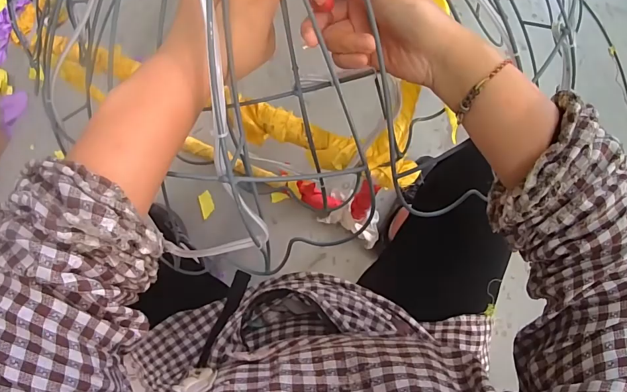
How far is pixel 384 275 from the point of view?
1.617 meters

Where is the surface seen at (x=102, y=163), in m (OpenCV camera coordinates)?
(-0.136, -0.020, 0.239)

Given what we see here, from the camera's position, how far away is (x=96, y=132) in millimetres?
243

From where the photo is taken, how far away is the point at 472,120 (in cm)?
28.3

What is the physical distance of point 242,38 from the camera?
0.293 metres

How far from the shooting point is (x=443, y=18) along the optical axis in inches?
10.12

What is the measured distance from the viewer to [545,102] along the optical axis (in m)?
0.257

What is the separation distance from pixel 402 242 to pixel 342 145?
3.859ft

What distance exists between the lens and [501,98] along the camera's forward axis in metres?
0.259

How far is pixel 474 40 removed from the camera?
0.853ft

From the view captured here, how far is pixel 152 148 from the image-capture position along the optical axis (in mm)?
256

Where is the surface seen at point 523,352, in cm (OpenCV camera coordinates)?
(18.7, 13.5, 30.5)

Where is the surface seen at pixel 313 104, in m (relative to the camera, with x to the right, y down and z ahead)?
(0.002, -0.231, 1.022)
